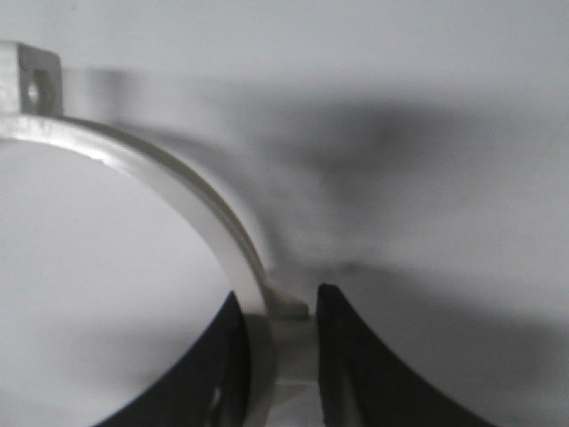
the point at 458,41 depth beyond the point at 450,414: 7 cm
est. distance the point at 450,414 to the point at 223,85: 11 cm
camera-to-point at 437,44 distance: 14 cm
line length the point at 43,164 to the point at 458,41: 13 cm
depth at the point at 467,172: 14 cm
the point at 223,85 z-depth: 14 cm
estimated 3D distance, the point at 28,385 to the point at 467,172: 16 cm
